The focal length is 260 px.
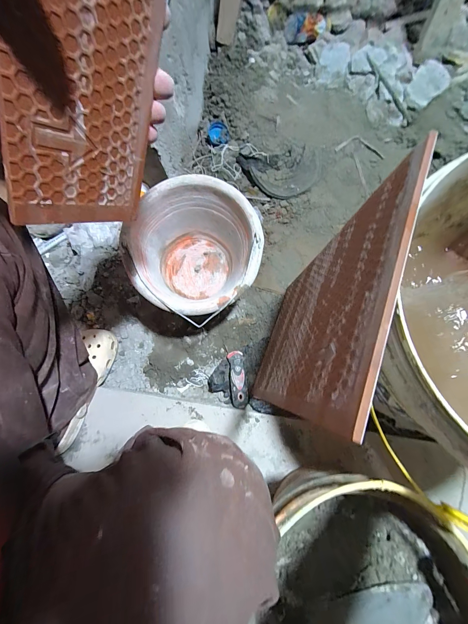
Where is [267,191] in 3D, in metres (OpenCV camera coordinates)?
(0.090, -0.318, 0.695)

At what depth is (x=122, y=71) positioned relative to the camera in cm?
20.1

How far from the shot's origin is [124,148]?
9.11 inches

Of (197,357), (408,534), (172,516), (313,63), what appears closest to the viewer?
(172,516)

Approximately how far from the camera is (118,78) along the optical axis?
7.89 inches

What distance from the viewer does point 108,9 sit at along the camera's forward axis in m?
0.175

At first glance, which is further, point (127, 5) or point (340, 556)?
point (340, 556)

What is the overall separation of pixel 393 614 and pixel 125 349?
580mm

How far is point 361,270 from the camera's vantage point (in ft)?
0.777

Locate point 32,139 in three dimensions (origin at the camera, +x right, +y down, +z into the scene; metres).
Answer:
(-0.135, -0.115, 0.176)

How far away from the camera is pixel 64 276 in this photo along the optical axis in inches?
24.68

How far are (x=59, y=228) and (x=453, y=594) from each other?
36.04 inches

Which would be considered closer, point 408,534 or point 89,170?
point 89,170

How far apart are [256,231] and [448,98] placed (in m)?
0.743

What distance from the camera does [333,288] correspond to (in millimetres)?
288

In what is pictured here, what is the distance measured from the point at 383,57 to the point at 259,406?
999 millimetres

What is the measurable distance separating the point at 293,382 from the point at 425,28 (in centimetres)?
103.1

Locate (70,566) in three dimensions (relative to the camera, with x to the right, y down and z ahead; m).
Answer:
(-0.101, 0.157, 0.162)

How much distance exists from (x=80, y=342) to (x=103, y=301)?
0.186m

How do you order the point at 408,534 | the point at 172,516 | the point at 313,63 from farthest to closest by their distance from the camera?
the point at 313,63
the point at 408,534
the point at 172,516

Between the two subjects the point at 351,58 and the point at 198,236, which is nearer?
the point at 198,236

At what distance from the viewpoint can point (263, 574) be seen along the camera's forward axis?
15.3 cm

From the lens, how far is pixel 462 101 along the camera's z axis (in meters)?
0.727
